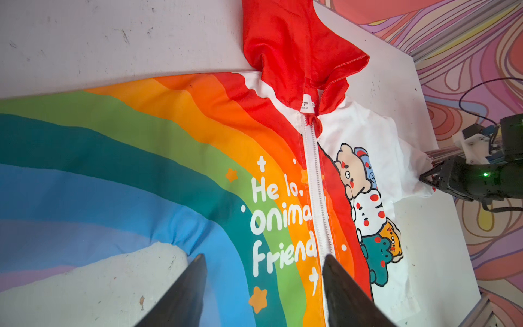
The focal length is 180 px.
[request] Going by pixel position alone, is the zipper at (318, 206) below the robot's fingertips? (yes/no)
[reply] No.
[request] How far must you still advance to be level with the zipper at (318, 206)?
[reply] 159 mm.
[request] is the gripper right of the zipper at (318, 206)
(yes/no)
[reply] no
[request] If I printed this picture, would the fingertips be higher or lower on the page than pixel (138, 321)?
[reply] Higher.
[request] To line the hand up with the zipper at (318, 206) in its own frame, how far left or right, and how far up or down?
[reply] Right 88 mm, then down 96 mm.
